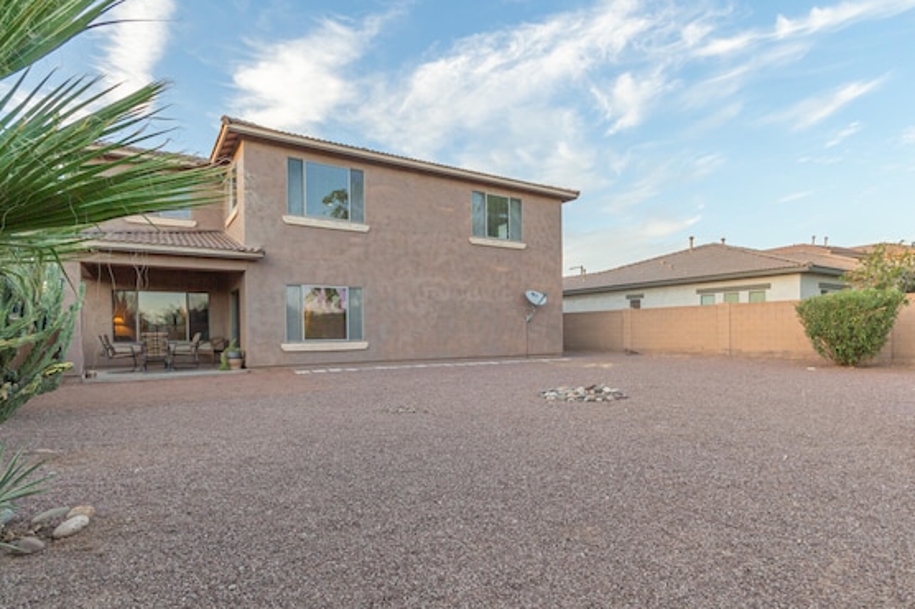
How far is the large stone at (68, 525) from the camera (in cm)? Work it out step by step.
Endpoints: (52, 537), (88, 516)
Real size: about 25.5 cm
Size in the image = sqrt((88 - 52)^2 + (537 - 516)^2) = 42 px
Focal length: about 490 px
Distance from the camera = focal length * real size / size in the image = 490 * 25.5 / 42 = 297.5 cm
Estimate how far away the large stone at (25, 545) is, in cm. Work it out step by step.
Endpoints: (10, 548), (45, 543)
Real size: about 19.7 cm
Size in the image = sqrt((45 - 10)^2 + (548 - 543)^2) = 35 px
Distance from the camera = focal length * real size / size in the image = 490 * 19.7 / 35 = 275.8 cm
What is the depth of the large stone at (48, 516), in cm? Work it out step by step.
Endpoints: (30, 521), (71, 508)
Real size: about 27.6 cm
Size in the image = sqrt((71 - 30)^2 + (521 - 508)^2) = 43 px
Distance from the camera = focal length * real size / size in the image = 490 * 27.6 / 43 = 314.5 cm
